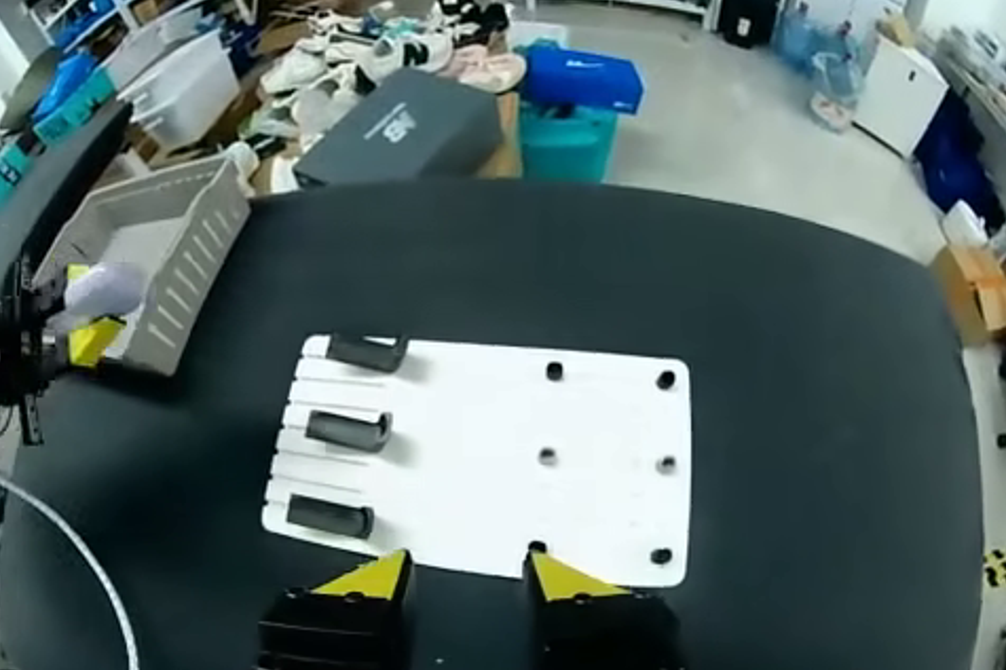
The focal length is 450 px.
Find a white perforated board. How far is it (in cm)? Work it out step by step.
Location: (457, 489)
Edges: (472, 571), (489, 348)
Apparent span = sqrt((489 - 472)**2 + (571 - 348)**2) = 224 px
Real span ~ 15.6 cm
Distance = focal length * real span / apparent span = 450 * 15.6 / 224 = 31.3 cm
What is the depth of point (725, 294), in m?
0.323
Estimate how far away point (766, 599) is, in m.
0.235
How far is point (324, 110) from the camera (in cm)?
74.2
